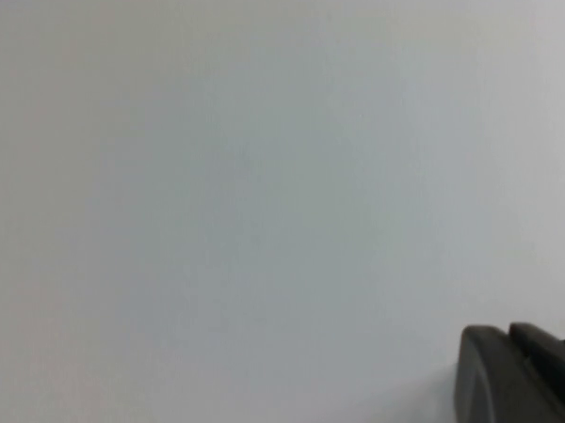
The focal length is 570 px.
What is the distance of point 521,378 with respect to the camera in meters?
0.086

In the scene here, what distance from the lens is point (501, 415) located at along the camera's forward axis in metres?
0.078

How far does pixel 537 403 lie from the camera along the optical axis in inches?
3.12

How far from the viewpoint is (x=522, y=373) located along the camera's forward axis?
0.290 ft

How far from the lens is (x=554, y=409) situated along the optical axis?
78 millimetres
